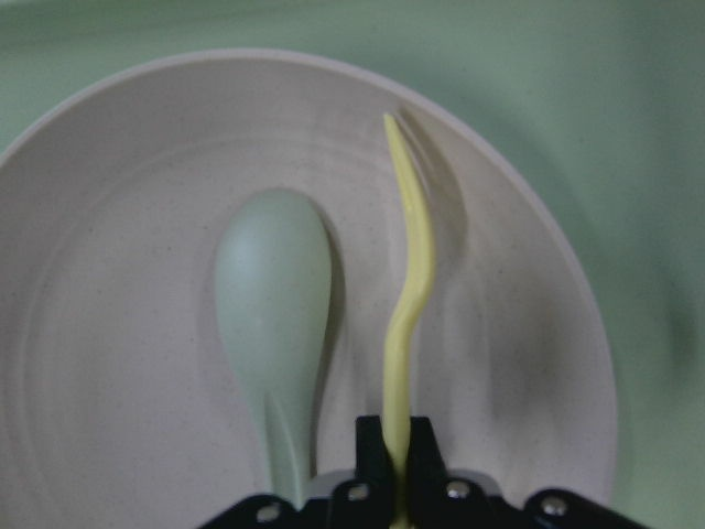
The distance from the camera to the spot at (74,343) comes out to 170 millimetres.
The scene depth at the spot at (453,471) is 147 millimetres.
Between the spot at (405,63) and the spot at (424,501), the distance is 122 millimetres.
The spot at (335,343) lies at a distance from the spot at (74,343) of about 88 millimetres.
